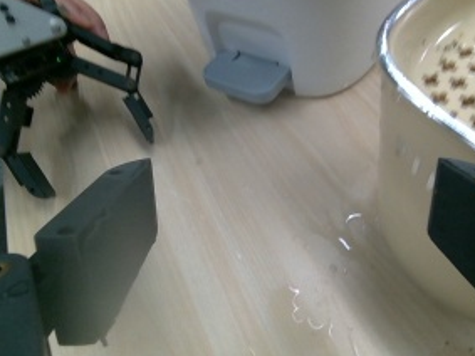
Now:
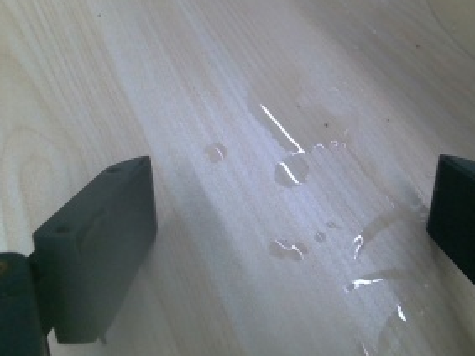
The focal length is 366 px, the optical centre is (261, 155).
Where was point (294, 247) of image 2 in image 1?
out of view
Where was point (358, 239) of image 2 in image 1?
out of view
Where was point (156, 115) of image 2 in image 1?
[214, 326]
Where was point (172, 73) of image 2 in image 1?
[221, 293]
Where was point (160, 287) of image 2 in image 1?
out of view
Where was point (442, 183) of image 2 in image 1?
on the gripper
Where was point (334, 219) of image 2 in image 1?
out of view
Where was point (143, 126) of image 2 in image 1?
[207, 335]
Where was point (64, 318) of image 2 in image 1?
on the gripper
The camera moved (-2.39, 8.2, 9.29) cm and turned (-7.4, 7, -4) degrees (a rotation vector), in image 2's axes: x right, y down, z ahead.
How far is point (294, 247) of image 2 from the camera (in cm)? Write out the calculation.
Match in image 1: out of view, so can't triangulate
Estimated depth ≈ 10.1 cm
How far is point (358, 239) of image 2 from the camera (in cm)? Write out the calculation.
Match in image 1: out of view, so can't triangulate
Estimated depth ≈ 10.2 cm
